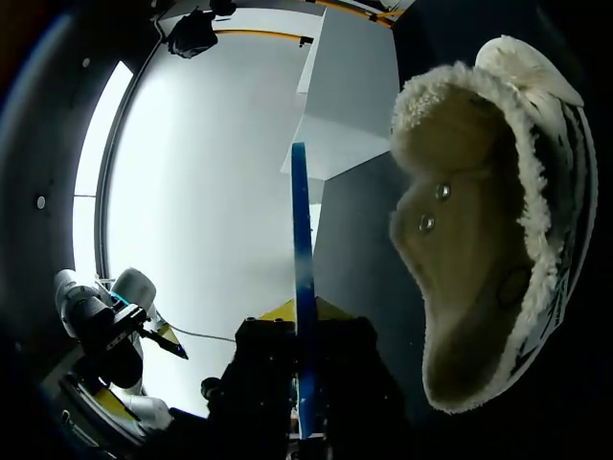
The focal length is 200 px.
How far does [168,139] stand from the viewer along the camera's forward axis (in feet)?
3.959

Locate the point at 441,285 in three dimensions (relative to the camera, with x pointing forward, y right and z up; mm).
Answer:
(86, 70, -30)

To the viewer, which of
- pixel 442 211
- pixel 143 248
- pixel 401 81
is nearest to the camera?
pixel 442 211

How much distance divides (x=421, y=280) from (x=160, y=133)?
1.847 metres

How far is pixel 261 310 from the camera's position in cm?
148.2

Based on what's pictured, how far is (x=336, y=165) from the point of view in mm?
417

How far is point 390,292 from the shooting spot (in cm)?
23.3

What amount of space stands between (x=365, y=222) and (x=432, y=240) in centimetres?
25.0

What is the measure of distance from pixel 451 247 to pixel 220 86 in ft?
5.872

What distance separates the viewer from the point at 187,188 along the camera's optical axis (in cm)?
129.0

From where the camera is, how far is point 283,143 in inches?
54.26

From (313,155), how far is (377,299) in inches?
10.97

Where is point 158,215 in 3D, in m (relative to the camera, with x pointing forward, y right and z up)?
(1.262, -1.164, 0.101)

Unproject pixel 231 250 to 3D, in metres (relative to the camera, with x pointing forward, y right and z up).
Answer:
(1.407, -0.562, -0.165)

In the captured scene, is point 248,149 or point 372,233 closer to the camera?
point 372,233

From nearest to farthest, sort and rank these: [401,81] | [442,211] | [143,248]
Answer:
[442,211]
[401,81]
[143,248]

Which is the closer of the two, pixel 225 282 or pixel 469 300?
pixel 469 300

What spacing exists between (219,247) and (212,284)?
0.304m

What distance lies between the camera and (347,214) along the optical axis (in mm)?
412

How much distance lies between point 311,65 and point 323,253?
51.2 centimetres

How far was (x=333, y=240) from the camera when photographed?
0.473 meters

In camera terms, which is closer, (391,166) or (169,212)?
(391,166)

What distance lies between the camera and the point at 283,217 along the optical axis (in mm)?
1453
